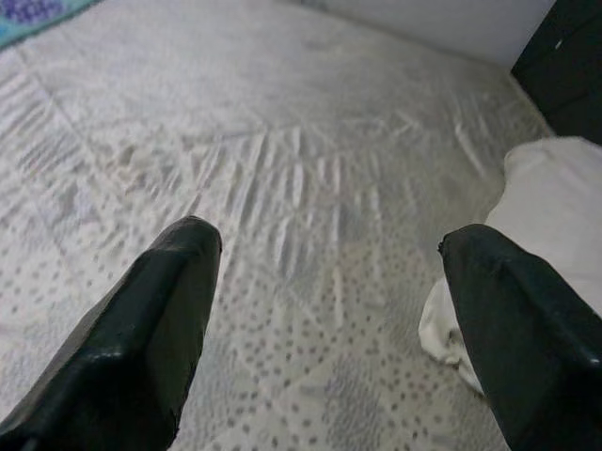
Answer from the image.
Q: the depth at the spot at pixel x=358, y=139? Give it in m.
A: 0.789
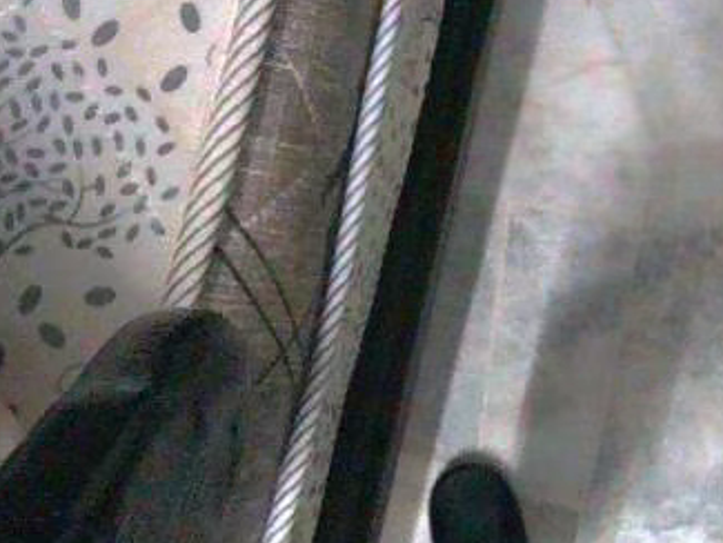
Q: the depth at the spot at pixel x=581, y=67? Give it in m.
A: 0.651
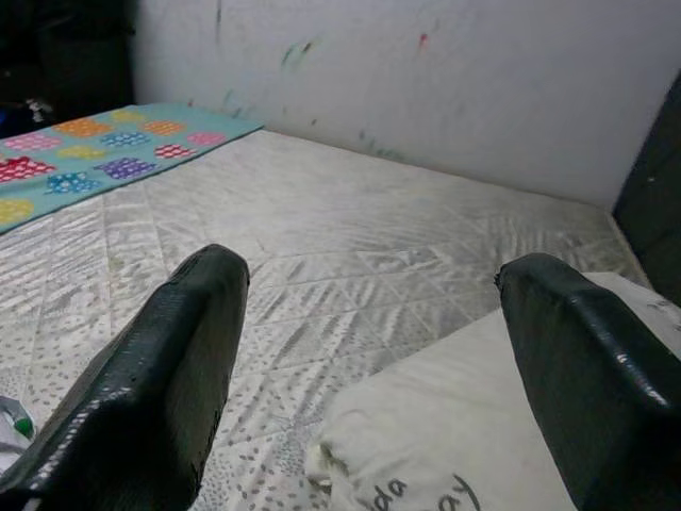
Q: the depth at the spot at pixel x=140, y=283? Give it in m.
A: 0.762
